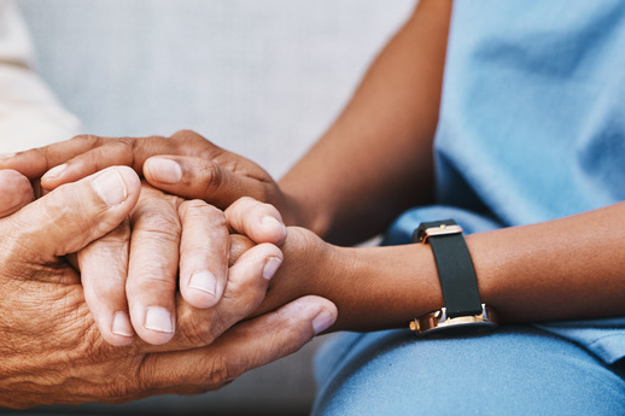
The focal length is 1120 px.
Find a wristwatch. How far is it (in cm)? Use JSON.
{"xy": [453, 282], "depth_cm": 50.9}
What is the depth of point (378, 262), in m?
0.521
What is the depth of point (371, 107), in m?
0.631
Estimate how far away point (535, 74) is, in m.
0.574
